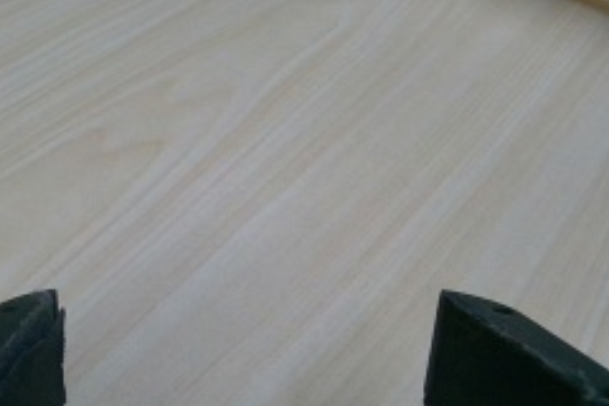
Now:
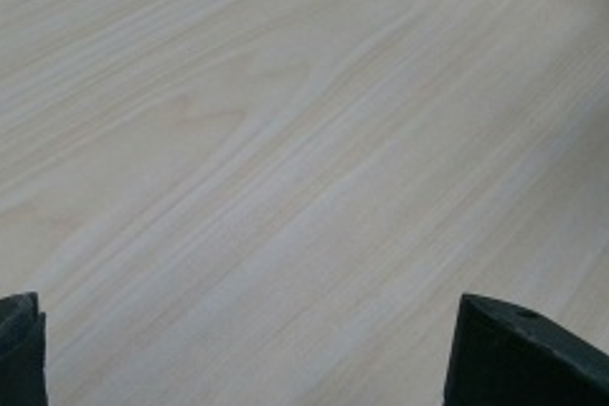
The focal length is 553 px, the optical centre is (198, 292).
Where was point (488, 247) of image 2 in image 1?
[416, 275]
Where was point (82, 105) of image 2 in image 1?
out of view
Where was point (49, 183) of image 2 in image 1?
out of view
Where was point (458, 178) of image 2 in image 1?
[384, 203]
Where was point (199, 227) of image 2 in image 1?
[111, 270]
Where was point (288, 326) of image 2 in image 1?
[204, 375]
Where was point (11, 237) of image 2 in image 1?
out of view
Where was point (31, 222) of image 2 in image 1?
out of view
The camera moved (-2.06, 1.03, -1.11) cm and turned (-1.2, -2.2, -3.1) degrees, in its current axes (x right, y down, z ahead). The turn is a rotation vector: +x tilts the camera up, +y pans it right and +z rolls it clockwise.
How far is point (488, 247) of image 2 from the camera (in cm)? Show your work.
Same point in image 1: (416, 275)
Lens distortion: small
Corrected for the turn = (416, 275) rotated by (1.2, 2.2, 3.1) degrees = (442, 276)
Parallax in x = 442 - 488 = -46 px
Pixels from centre = 442 - 198 = 244 px
Depth = (focal length * move right - pixels from centre * move ahead) / parallax = (553 * (-2.06) - 244 * (-1.11)) / (-46) = (-1139.18 - (-270.84)) / (-46) = -868.34 / (-46) = 18.9 cm
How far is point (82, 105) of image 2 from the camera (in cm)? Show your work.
Same point in image 1: out of view, so can't triangulate
Depth: about 21.7 cm
